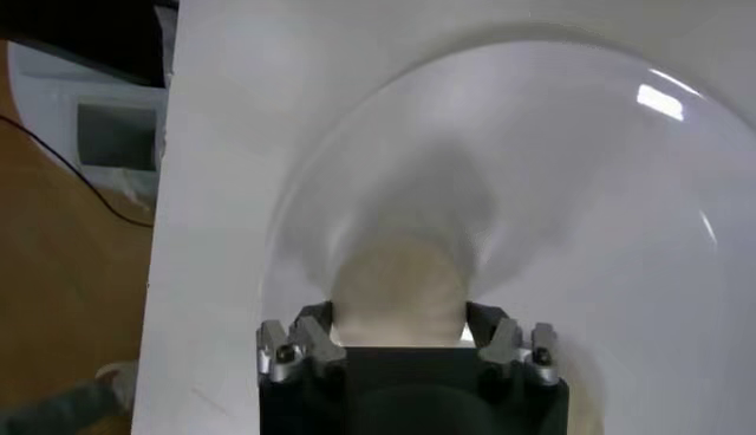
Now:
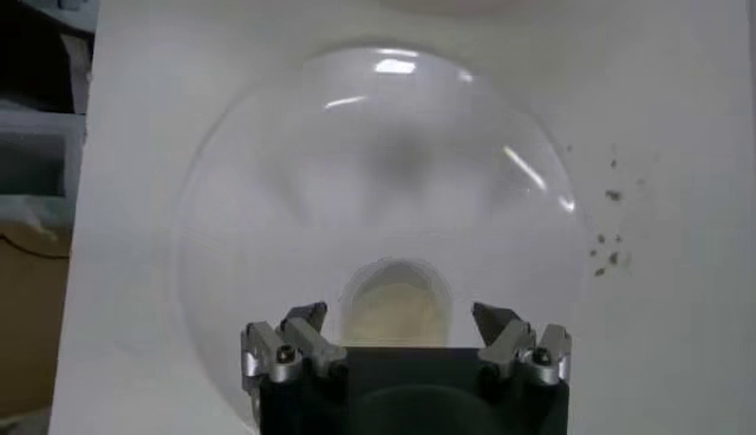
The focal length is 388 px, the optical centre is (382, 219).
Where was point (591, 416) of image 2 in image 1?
out of view
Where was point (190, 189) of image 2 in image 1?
[279, 227]
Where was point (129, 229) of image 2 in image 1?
[207, 263]
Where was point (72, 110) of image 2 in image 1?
[164, 85]
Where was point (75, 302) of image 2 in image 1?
[149, 340]
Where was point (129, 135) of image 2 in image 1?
[211, 148]
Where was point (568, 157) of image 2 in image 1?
out of view
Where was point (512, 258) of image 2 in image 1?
[696, 348]
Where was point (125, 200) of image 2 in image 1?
[204, 227]
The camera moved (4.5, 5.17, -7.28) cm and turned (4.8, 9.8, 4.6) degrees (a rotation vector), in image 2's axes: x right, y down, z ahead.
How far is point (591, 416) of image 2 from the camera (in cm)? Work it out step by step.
Match in image 1: out of view, so can't triangulate
Depth by eye ≈ 32.9 cm
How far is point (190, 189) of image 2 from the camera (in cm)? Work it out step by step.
Match in image 1: (279, 227)
Lens distortion: small
With the camera's turn undone = (279, 227) rotated by (-4.8, -9.8, -4.6) degrees = (205, 273)
Shift in y = 273 − 189 = 84 px
Pixels from centre = 273 − 219 = 54 px
Depth = (focal length × move down − pixels from centre × move ahead) ÷ shift = (388 × 5.17 − 54 × (-7.28)) ÷ 84 = (2005.96 − (-393.12)) ÷ 84 = 2399.08 ÷ 84 = 28.6 cm
